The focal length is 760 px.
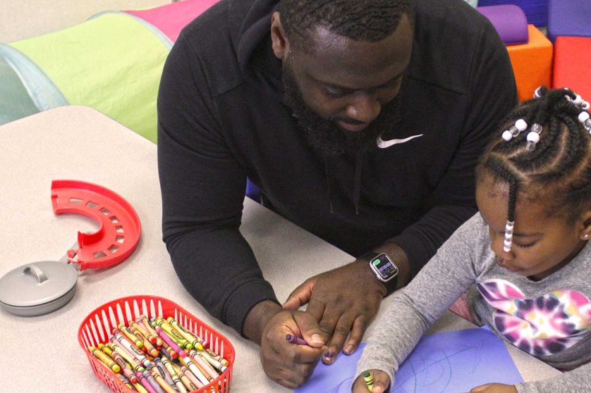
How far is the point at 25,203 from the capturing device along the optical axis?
4.48 ft

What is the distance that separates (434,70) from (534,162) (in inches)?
12.4

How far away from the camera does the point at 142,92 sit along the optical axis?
2.01 meters

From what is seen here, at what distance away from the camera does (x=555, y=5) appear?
316cm

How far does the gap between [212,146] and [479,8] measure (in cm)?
208

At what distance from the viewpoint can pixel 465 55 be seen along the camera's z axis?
1149 millimetres

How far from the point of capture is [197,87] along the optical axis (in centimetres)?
117

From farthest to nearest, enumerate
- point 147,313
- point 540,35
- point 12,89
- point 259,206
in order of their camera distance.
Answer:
point 540,35
point 12,89
point 259,206
point 147,313

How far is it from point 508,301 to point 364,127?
31 centimetres

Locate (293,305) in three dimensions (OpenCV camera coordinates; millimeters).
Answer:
(-2, 157, 1094)

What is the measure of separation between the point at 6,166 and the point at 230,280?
60cm

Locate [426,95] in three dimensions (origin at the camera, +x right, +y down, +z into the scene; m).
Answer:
(0.20, -0.16, 1.15)

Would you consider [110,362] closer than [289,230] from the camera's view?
Yes

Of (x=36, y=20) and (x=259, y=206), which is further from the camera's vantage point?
(x=36, y=20)

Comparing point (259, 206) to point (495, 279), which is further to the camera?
point (259, 206)

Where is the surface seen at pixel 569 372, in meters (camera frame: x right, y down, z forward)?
(0.34, 0.22, 0.93)

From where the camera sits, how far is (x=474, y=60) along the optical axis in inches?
45.3

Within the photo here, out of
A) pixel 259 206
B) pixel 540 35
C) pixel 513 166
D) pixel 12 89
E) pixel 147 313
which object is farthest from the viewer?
pixel 540 35

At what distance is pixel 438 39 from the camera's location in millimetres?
1144

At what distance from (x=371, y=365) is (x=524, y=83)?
2150 mm

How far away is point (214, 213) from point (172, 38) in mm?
1033

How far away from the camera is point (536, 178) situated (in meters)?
0.87

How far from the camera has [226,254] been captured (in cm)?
115
